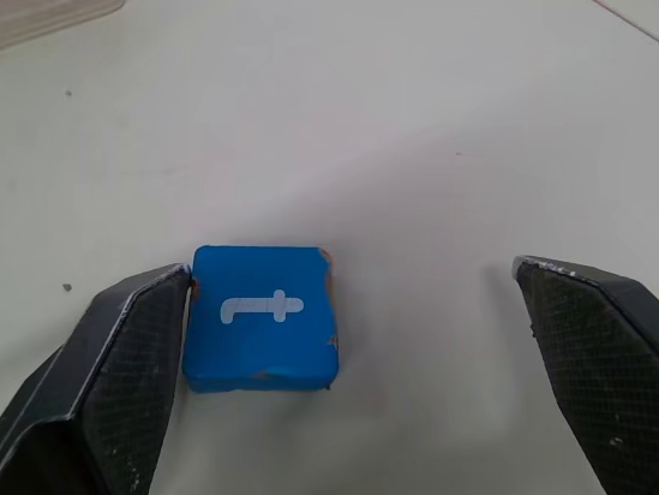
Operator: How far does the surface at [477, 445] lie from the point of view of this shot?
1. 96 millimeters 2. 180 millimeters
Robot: 1
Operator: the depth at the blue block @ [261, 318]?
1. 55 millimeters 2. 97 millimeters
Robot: 2
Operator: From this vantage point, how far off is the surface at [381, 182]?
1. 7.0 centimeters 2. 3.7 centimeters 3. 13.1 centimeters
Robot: 3
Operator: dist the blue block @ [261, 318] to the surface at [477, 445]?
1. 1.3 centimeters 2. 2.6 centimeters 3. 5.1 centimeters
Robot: 3
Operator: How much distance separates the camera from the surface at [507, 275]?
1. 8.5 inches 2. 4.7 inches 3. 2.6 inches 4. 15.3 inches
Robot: 2
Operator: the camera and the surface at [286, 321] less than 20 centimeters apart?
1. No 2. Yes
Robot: 2
